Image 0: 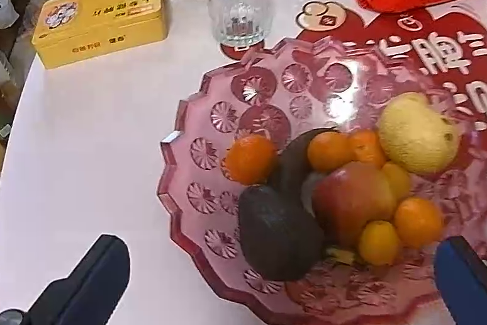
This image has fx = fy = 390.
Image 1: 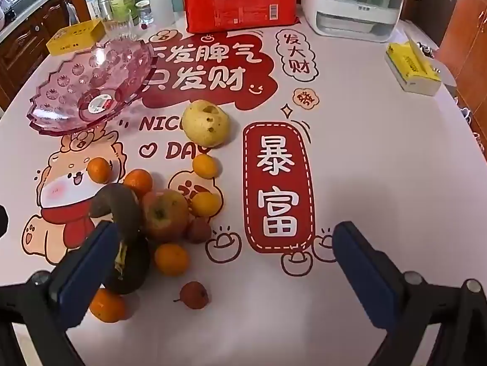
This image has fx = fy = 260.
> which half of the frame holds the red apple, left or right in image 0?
right
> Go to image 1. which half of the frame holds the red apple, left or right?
left
